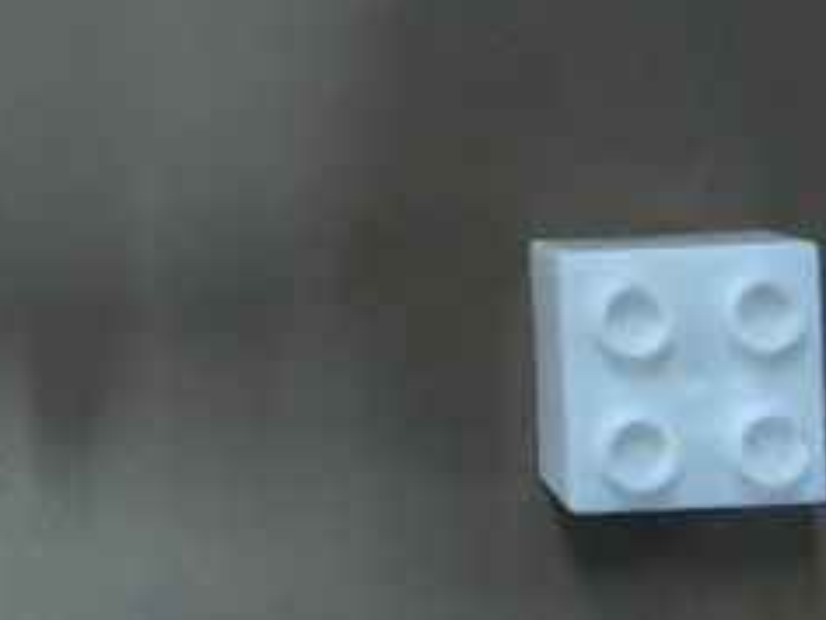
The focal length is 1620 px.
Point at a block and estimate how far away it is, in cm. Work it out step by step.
Pixel: (677, 345)
Endpoints: (673, 239), (686, 509)
Apparent size = √((686 − 673)² + (509 − 239)²) = 270 px
Physical size ≈ 3.3 cm
Distance from the camera = focal length × physical size / apparent size = 1620 × 3.3 / 270 = 19.8 cm
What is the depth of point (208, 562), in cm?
21.9
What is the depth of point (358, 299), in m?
0.219
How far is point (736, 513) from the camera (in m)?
0.220
